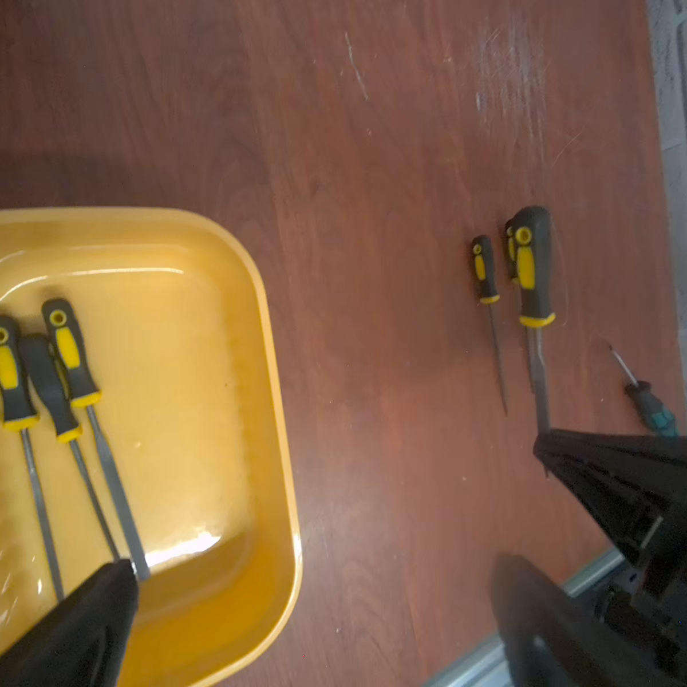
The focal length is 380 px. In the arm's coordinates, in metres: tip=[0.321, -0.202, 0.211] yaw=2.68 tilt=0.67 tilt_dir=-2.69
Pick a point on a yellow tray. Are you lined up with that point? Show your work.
Yellow tray: at (159, 280)
Going straight down, the gripper lands at: (198, 438)
Error right in the picture ≈ -0.027 m
Error up in the picture ≈ 0.104 m
Picture right, in the arm's axes = (cos(yaw), sin(yaw)) = (cos(2.68), sin(2.68)) = (-0.895, 0.445)
Picture up, in the arm's axes = (-sin(yaw), cos(yaw)) = (-0.445, -0.895)
Move = error right × picture right + error up × picture up = -0.027 × (-0.895, 0.445) + 0.104 × (-0.445, -0.895) = (-0.022, -0.105) m
Target = tip + move = (0.321, -0.202) + (-0.022, -0.105) = (0.299, -0.307) m
Distance to move = √((-0.022)² + (-0.105)²) = 0.107 m
Lined up (within 0.02 m)? 0.107 ≥ 0.02, so no
